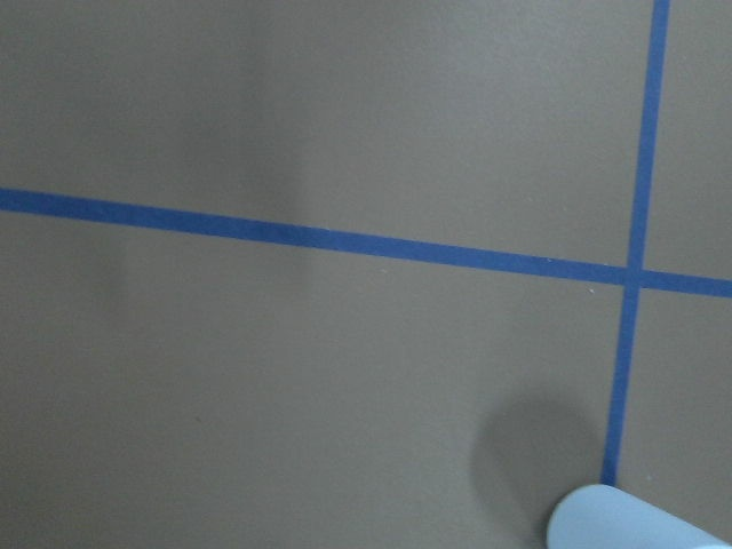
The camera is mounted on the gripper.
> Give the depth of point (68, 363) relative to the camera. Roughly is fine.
25 centimetres.
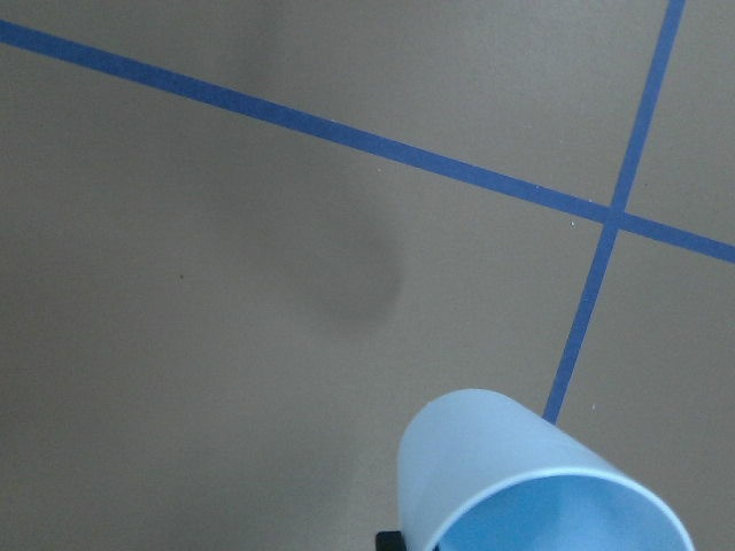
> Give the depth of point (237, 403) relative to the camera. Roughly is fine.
29 centimetres.
